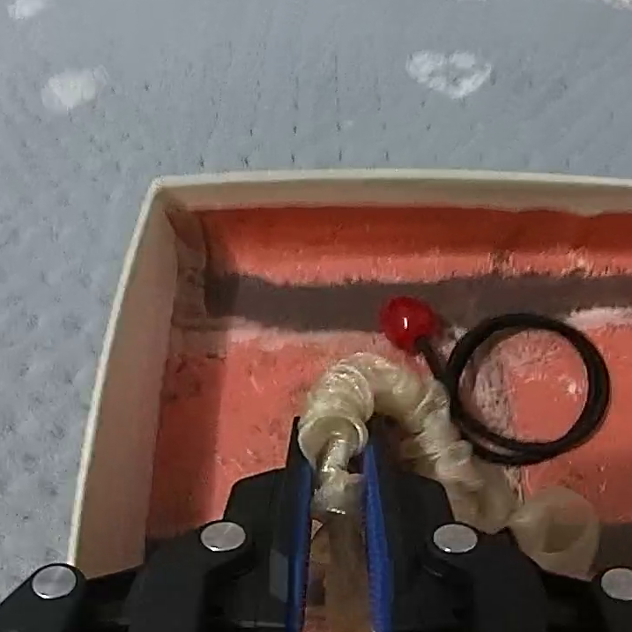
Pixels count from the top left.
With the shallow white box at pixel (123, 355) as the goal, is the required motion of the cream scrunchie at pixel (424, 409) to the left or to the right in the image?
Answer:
Left.
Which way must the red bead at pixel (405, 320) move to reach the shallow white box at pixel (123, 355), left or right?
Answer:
Left.
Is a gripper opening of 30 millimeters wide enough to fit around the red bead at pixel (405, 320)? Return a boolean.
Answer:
True
